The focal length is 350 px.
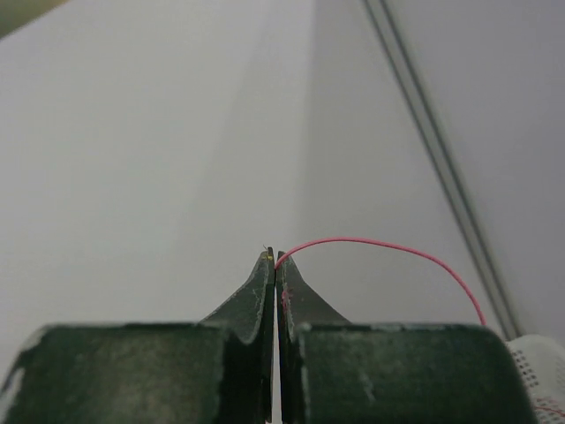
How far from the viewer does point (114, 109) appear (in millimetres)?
461

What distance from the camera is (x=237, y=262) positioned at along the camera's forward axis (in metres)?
0.55

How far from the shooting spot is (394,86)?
53.4cm

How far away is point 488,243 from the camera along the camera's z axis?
601 millimetres

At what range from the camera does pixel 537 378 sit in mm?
640

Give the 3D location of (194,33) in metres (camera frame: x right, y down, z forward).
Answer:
(-0.116, -0.241, 0.459)

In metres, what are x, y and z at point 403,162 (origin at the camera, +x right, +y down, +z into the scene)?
(0.203, -0.082, 0.567)

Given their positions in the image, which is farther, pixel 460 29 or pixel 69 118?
pixel 69 118

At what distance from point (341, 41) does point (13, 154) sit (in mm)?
474

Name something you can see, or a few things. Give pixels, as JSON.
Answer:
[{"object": "red cable", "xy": [380, 242]}]

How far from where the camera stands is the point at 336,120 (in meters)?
0.53

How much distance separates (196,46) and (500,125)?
410 mm

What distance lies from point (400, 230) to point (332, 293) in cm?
15.9

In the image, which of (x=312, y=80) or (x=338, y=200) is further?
(x=338, y=200)

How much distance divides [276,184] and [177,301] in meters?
0.24

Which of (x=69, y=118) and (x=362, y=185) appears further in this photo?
(x=362, y=185)

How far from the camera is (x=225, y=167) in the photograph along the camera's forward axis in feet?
1.67

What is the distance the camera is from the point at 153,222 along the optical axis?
1.660 ft
